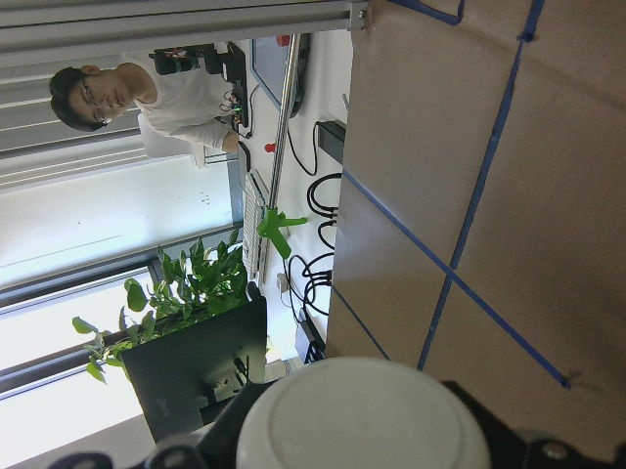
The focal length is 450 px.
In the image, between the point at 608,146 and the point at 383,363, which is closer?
the point at 383,363

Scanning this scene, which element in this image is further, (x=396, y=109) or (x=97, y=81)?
(x=97, y=81)

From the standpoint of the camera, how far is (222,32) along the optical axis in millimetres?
441

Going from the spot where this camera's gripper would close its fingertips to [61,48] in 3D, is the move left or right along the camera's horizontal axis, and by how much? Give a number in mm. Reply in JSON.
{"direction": "left", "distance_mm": 228}

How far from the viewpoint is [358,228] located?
2.214ft

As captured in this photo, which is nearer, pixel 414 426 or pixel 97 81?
pixel 414 426

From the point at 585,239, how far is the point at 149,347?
819 mm

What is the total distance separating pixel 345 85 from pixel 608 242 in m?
0.500

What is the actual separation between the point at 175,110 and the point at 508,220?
133.7 cm

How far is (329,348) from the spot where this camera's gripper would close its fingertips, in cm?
78.2

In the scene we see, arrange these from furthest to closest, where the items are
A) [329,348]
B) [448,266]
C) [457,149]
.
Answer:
[329,348] → [448,266] → [457,149]

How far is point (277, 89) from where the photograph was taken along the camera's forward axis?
3.020 feet

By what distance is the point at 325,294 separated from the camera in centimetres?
95.6

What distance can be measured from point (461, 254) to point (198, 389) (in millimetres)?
822

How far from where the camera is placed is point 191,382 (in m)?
1.061

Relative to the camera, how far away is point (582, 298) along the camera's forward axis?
370mm

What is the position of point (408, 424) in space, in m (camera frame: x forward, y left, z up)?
(0.118, -0.024, -0.049)

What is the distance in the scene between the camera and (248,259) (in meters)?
1.490

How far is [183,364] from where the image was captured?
3.301 ft

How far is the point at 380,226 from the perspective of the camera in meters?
0.619

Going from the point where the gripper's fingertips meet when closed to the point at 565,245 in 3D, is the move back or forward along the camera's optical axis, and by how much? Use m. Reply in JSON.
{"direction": "forward", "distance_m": 0.210}

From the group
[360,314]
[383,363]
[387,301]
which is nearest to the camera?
[383,363]

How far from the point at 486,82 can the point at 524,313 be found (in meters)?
0.216

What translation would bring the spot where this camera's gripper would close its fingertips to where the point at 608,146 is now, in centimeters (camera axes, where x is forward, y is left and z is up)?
(15.8, -19.4, 12.0)

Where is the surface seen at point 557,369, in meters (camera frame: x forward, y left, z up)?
(0.414, -0.221, -0.124)

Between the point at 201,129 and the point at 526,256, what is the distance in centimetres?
139.9

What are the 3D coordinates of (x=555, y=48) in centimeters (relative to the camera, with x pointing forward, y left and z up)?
(33.3, -17.6, 13.7)
